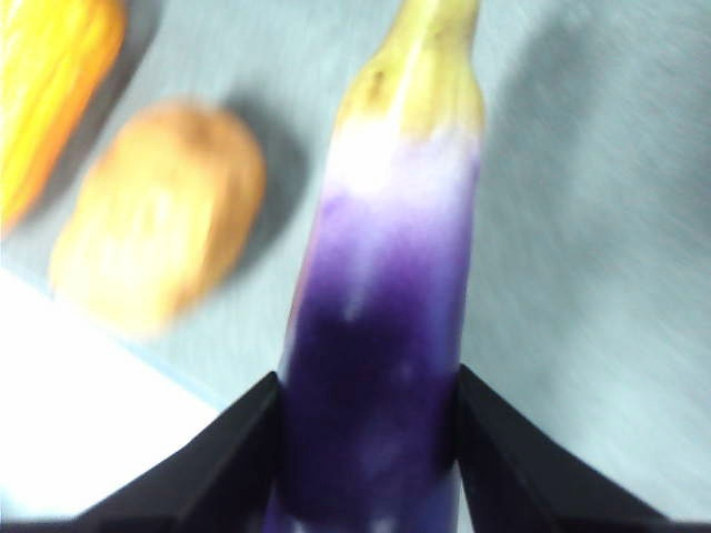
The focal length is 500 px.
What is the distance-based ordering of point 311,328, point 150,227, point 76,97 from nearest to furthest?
point 311,328 → point 150,227 → point 76,97

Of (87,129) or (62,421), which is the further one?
(62,421)

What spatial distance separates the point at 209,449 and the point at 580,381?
0.16 metres

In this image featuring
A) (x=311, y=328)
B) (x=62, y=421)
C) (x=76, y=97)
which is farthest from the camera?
(x=62, y=421)

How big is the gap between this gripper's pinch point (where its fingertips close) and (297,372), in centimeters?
3.1

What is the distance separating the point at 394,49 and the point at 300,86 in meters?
0.11

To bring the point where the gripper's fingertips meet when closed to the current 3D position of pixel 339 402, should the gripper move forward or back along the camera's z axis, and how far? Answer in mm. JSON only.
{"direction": "back", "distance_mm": 32}

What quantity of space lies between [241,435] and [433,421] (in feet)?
0.12

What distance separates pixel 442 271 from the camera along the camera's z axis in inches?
3.83

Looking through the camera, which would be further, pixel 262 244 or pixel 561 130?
pixel 262 244

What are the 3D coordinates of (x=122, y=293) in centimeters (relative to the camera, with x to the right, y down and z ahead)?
(-8.8, 1.0, 18.2)

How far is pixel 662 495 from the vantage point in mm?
195

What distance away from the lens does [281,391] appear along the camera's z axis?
105mm

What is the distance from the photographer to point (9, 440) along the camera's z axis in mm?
276

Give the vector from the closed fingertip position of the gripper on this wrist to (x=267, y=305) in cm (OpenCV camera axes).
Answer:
(-4.4, -1.1, 9.9)

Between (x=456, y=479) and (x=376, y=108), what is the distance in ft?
0.25

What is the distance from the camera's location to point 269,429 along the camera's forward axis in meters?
0.10

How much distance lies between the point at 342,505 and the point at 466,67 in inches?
3.47

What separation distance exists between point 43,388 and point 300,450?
0.23 m

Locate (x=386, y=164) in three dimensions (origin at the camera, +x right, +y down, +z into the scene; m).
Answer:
(0.004, -0.019, 0.097)

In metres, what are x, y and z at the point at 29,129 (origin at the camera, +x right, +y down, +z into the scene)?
(-0.137, -0.056, 0.205)

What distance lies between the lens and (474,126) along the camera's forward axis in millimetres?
104

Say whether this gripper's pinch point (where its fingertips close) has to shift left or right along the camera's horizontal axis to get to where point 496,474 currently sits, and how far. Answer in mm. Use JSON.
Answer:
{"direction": "right", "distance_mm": 21}

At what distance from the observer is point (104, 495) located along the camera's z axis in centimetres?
26.7

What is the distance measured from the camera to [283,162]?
21.0 centimetres

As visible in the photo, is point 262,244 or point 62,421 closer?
point 262,244

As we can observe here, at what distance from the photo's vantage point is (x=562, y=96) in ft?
0.59
